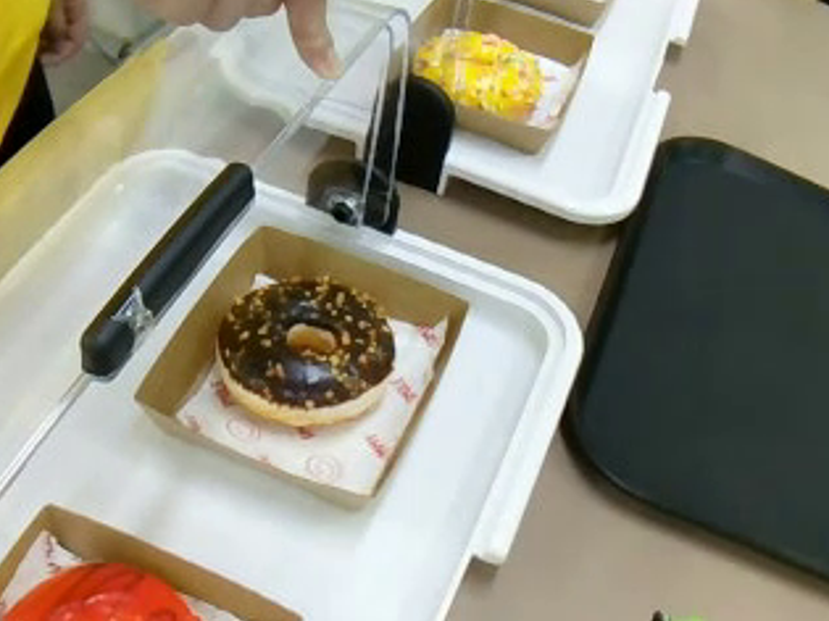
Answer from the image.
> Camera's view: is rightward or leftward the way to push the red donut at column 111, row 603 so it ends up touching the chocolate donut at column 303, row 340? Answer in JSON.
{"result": "rightward"}
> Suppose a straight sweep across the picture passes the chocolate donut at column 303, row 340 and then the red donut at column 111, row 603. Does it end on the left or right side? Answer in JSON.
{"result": "left"}
